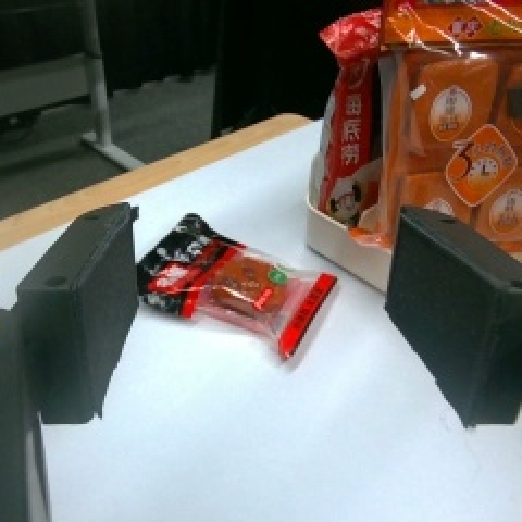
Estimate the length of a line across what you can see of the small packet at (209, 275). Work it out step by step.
Actual span ≈ 15.2 cm
Edge pixels: (151, 250), (310, 321)
Apparent span = √((310 − 151)² + (321 − 250)²) = 174 px
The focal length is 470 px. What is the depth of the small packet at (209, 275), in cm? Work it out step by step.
Depth = focal length × actual span ÷ apparent span = 470 × 15.2 ÷ 174 = 41.1 cm
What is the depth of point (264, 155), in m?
0.61
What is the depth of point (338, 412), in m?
0.32
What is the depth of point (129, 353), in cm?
34.9
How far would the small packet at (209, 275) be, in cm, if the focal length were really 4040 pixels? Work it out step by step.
Depth = focal length × actual span ÷ apparent span = 4040 × 15.2 ÷ 174 = 352.9 cm
